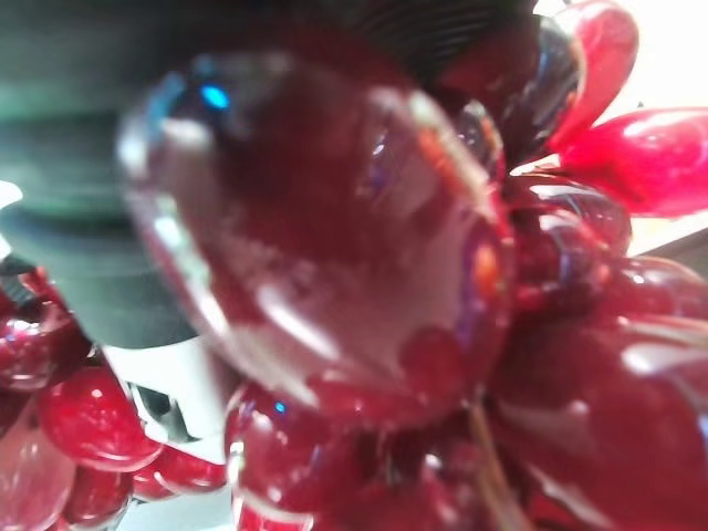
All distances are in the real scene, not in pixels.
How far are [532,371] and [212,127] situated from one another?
0.067 metres

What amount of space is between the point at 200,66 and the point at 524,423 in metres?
0.075

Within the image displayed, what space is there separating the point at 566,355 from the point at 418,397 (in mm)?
27

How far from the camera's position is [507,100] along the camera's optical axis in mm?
64

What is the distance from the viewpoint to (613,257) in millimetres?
67

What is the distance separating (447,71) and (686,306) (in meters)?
0.060

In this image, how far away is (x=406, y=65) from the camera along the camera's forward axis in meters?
0.061

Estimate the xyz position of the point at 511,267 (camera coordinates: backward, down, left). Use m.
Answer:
(-0.061, -0.003, -0.030)

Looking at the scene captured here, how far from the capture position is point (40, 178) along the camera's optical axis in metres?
0.051

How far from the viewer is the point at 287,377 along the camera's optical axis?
0.204 feet

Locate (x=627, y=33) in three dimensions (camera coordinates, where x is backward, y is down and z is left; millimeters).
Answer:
(-67, -48, -56)

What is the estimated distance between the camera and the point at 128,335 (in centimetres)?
6.7

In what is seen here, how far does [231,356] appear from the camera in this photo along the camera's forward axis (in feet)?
0.208

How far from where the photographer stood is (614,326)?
63 millimetres

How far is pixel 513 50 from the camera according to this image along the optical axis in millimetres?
61

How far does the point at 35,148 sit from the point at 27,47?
0.013 metres

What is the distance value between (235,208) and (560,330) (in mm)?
61

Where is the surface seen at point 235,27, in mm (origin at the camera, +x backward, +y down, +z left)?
(-48, -35, 14)
